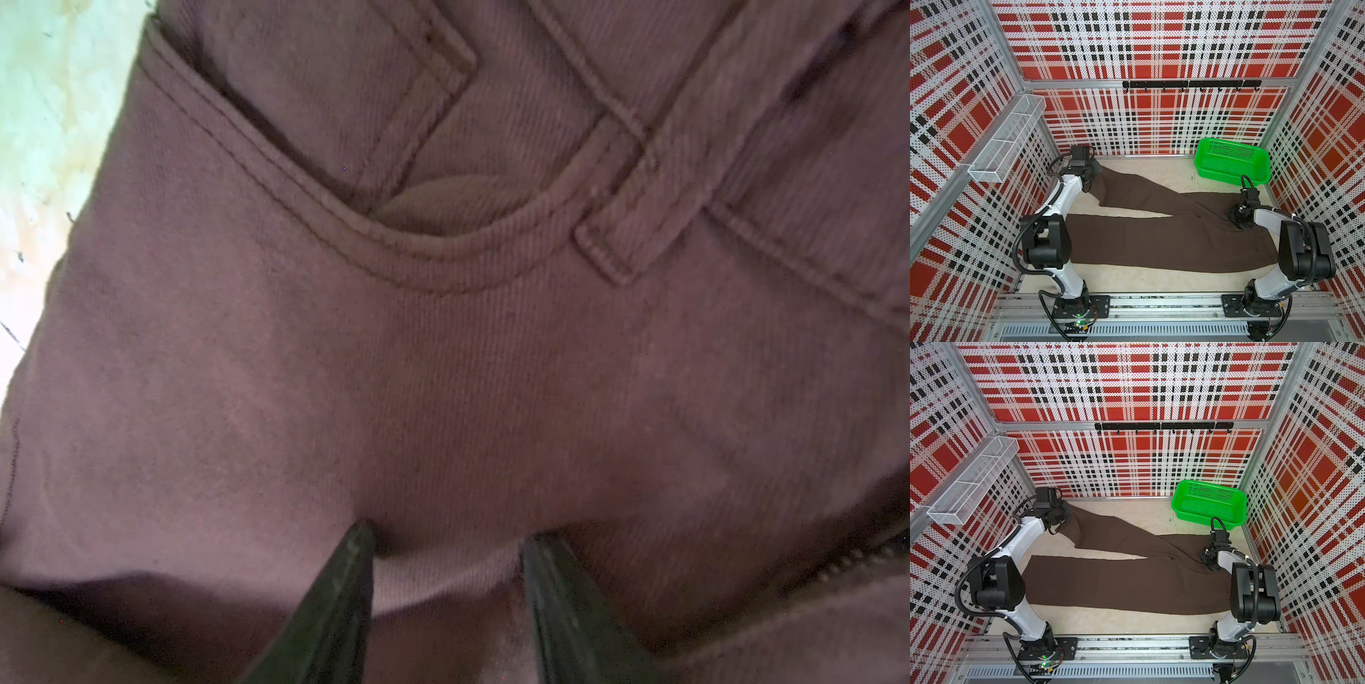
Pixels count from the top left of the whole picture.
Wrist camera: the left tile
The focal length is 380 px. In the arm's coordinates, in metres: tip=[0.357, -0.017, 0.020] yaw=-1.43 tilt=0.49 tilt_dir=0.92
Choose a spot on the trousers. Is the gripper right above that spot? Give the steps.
Trousers: pixel (426, 354)
Going straight down, the gripper lands at: (450, 546)
Error right in the image ≈ -0.008 m
Error up in the image ≈ 0.046 m
Image right, in the arm's axes = (cos(yaw), sin(yaw)) = (cos(-1.43), sin(-1.43)) = (0.140, -0.990)
Image up, in the arm's axes = (-sin(yaw), cos(yaw)) = (0.990, 0.140)
Move = error right × image right + error up × image up = -0.008 × (0.140, -0.990) + 0.046 × (0.990, 0.140) = (0.044, 0.014) m
Goal = tip + move = (0.357, -0.017) + (0.044, 0.014) = (0.401, -0.003) m
Distance to move = √(0.044² + 0.014²) = 0.046 m
Lined up (within 0.02 m)? 0.046 ≥ 0.02, so no
